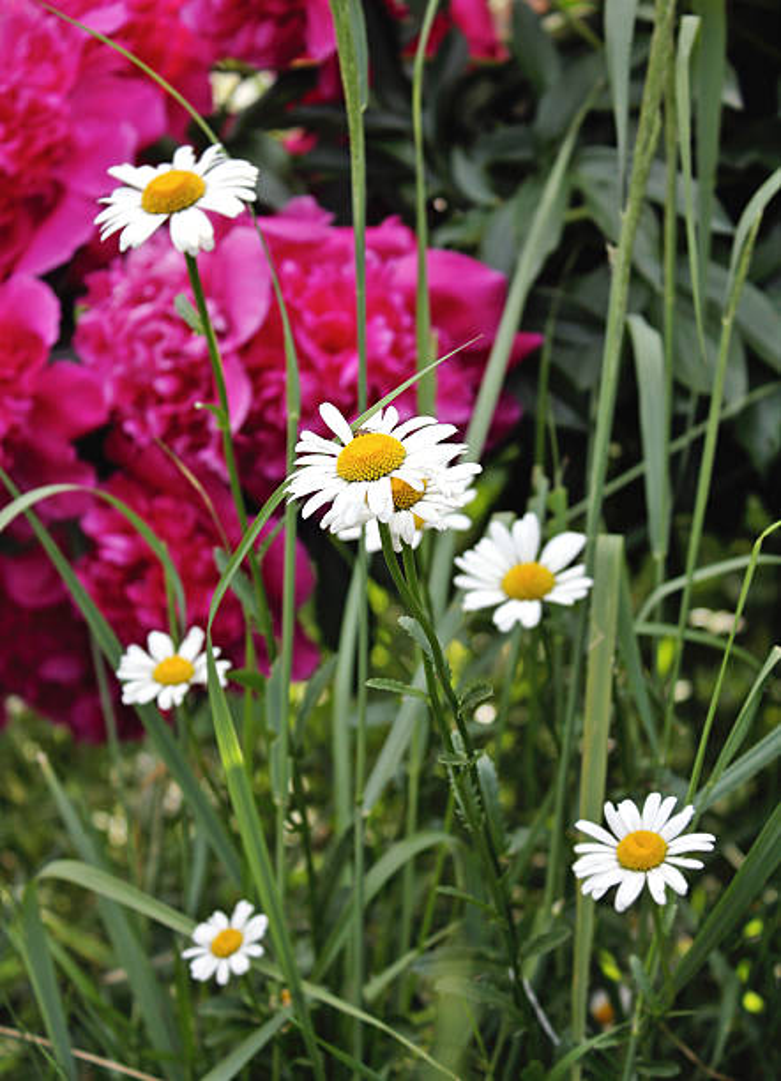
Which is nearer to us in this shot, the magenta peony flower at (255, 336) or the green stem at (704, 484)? The green stem.
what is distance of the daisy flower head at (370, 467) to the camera 0.468 metres.
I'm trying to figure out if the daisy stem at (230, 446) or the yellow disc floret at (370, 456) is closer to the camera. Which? The yellow disc floret.
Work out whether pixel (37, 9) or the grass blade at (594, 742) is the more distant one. Pixel (37, 9).
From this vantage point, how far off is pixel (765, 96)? 0.805 metres.
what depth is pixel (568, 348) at 0.773 metres.
